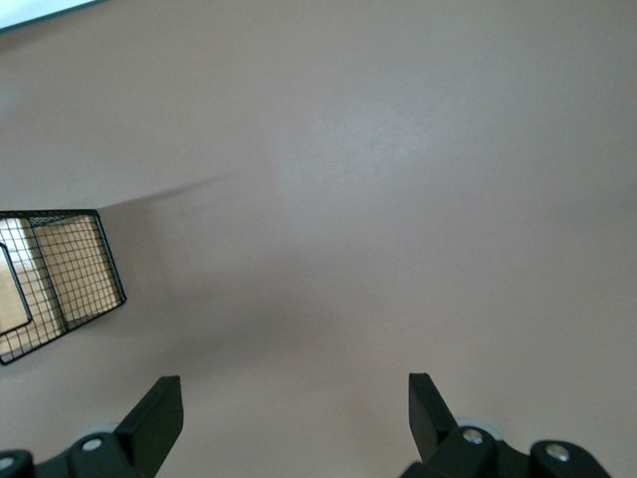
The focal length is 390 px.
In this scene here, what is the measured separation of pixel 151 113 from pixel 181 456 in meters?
0.571

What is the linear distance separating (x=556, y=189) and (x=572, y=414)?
1.239ft

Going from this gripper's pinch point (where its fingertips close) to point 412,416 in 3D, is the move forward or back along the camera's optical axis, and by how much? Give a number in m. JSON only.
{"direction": "back", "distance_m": 0.021}

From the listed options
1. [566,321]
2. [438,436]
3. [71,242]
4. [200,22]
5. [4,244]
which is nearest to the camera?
[438,436]

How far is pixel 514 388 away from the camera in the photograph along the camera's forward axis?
2.082ft

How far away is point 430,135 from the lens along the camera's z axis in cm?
58.9

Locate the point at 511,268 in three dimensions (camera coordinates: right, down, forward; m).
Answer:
(0.303, 0.044, 0.611)

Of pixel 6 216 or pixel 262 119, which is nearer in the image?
pixel 6 216

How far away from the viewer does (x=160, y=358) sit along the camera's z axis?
63.5 cm

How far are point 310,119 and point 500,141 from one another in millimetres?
294

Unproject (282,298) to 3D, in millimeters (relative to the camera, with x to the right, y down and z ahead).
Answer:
(-63, 93, 621)

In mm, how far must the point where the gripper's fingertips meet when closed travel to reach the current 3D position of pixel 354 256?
453

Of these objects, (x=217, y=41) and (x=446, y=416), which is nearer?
(x=446, y=416)

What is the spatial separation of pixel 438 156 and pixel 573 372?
0.423 m

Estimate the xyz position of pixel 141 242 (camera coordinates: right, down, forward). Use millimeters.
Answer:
(-286, 3, 613)

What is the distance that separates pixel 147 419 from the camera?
119 millimetres

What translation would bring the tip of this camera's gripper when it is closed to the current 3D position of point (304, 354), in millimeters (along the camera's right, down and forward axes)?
(-17, 126, 468)

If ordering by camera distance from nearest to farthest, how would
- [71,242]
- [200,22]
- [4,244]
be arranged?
1. [4,244]
2. [71,242]
3. [200,22]

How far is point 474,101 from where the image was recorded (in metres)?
0.582

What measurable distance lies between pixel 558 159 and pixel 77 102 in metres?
0.750

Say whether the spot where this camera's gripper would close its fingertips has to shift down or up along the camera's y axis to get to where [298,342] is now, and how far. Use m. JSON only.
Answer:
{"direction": "down", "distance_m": 0.106}

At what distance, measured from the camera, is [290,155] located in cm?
59.5

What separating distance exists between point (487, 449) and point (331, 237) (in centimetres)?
51.4

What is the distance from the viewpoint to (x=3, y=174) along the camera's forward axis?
1.978ft

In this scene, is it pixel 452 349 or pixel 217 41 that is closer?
pixel 217 41

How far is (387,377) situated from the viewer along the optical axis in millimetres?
635

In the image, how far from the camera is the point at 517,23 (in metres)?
0.569
